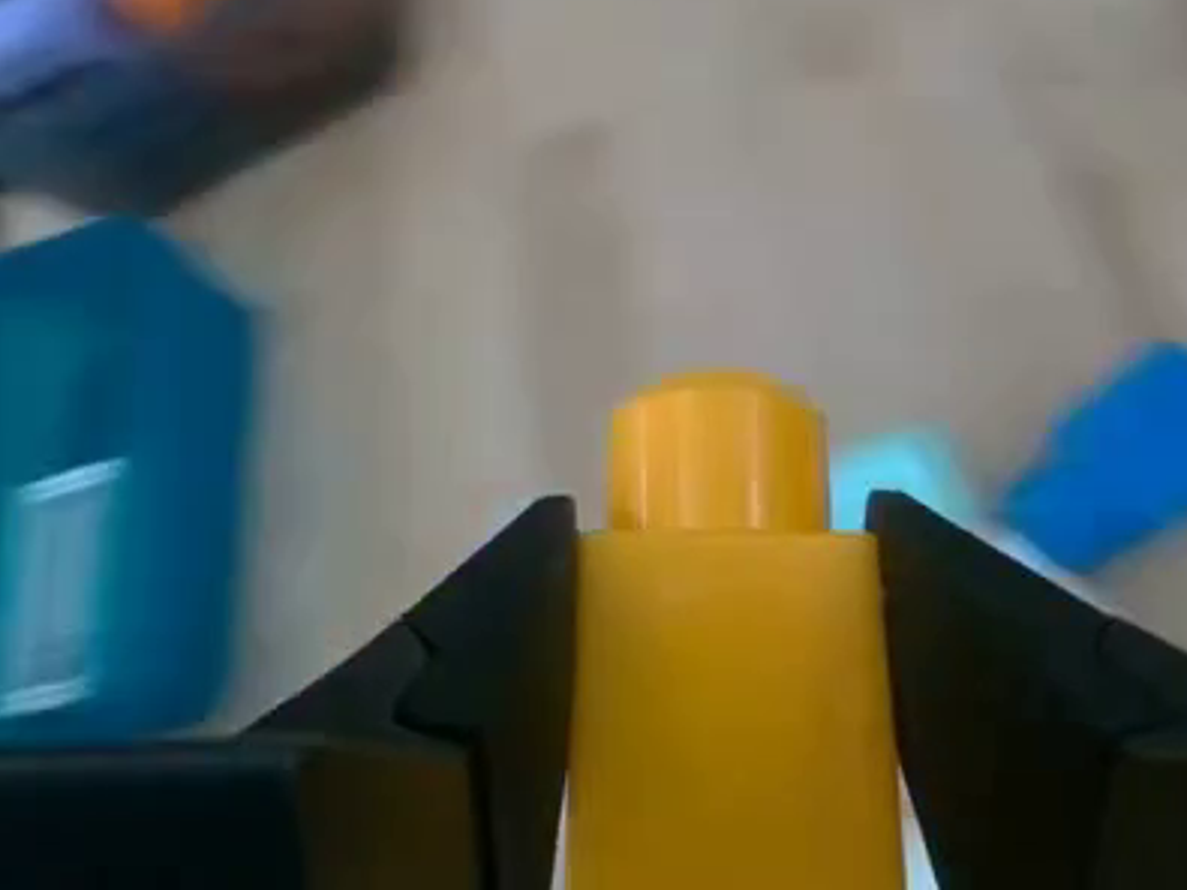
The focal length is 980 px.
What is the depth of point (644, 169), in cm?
34.8
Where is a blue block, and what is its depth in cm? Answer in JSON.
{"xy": [1170, 434], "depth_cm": 22.4}
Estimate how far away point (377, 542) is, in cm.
34.1
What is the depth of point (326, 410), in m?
0.37
